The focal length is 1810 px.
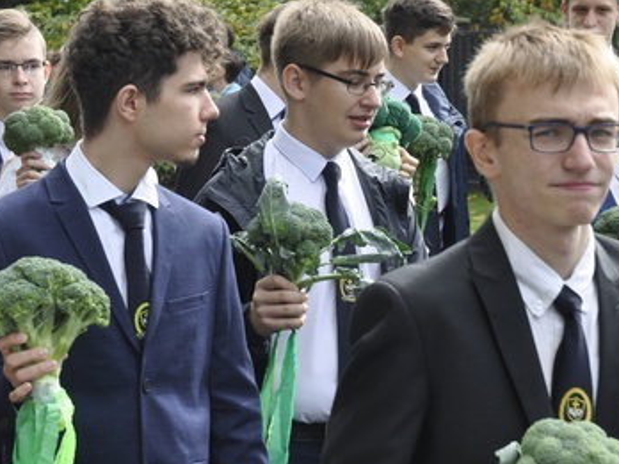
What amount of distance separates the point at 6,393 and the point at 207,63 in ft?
3.45

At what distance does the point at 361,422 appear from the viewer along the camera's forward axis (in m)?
3.50

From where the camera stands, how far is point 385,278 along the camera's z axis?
3.57m

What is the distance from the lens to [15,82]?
25.8ft

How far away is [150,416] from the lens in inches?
176

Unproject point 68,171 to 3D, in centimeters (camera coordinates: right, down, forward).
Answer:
(-63, -16, 474)

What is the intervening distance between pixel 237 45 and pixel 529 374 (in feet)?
57.2

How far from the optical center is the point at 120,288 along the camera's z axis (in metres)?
4.59

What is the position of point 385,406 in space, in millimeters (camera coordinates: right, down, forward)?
(145, 334, 3465)

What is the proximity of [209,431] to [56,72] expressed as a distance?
3438mm

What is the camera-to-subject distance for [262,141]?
6.23m

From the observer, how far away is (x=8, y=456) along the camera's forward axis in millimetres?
4802

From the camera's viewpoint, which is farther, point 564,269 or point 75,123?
point 75,123

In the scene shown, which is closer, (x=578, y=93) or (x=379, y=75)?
(x=578, y=93)

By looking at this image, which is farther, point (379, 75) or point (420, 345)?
point (379, 75)

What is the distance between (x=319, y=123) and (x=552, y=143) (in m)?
2.51

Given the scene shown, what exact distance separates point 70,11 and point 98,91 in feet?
56.9

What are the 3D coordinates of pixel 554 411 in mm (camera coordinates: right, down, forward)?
(469, 345, 3463)

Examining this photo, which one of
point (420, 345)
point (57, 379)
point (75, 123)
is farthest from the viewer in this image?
point (75, 123)

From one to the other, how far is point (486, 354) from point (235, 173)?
2698 mm

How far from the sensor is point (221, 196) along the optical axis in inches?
235

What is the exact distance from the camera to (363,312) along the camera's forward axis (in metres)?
3.56

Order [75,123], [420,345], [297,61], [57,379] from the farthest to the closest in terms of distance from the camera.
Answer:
1. [75,123]
2. [297,61]
3. [57,379]
4. [420,345]
